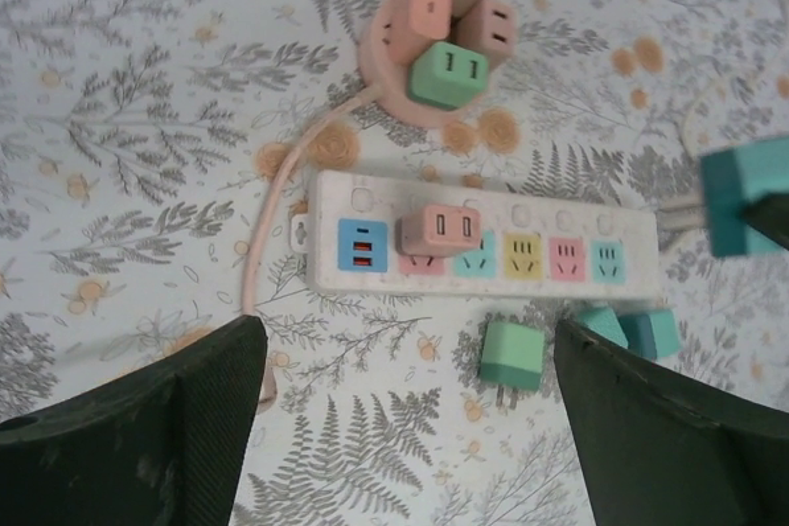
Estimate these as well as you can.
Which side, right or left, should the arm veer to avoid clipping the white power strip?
left
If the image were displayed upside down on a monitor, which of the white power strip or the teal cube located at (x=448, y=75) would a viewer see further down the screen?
the teal cube
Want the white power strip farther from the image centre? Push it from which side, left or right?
left
